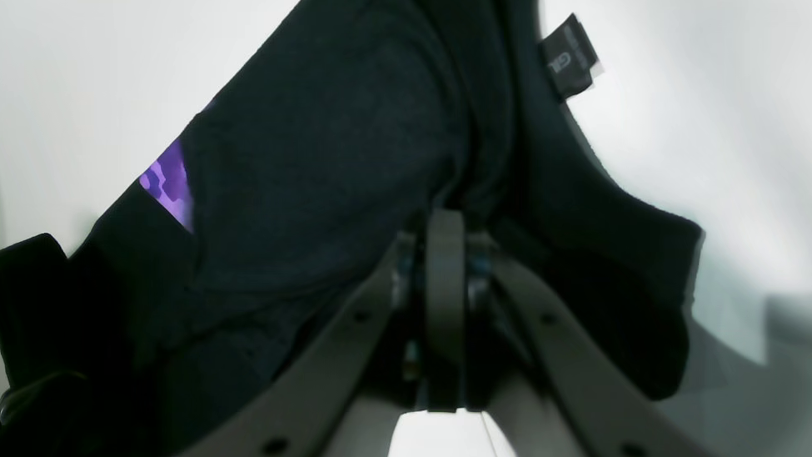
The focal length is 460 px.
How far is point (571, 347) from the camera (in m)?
0.078
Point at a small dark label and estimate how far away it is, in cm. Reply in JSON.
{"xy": [571, 55], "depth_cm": 17.4}
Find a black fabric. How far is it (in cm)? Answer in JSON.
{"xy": [317, 177], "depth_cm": 22.8}
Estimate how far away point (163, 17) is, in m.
0.275
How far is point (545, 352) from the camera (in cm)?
7.6
